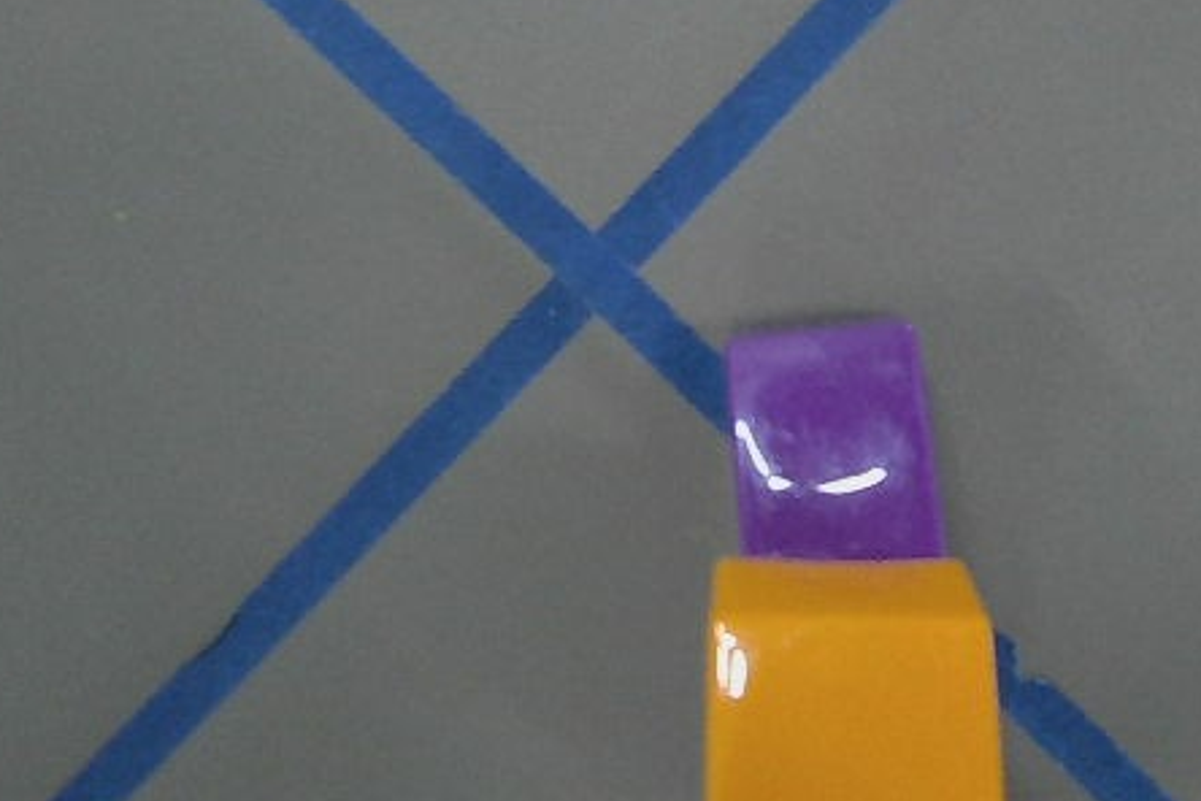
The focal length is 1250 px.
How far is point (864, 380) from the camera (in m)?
0.197
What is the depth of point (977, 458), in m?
0.219
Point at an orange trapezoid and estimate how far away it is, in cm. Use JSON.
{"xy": [850, 742], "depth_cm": 14.1}
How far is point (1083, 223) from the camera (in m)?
0.217
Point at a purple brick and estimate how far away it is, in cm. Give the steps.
Location: (834, 442)
Edge pixels: (735, 450), (932, 436)
Size in pixels = sqrt((932 - 735)^2 + (450 - 436)^2) = 197 px
Actual size: about 3.1 cm
Distance = focal length * actual size / size in pixels = 1250 * 3.1 / 197 = 19.7 cm
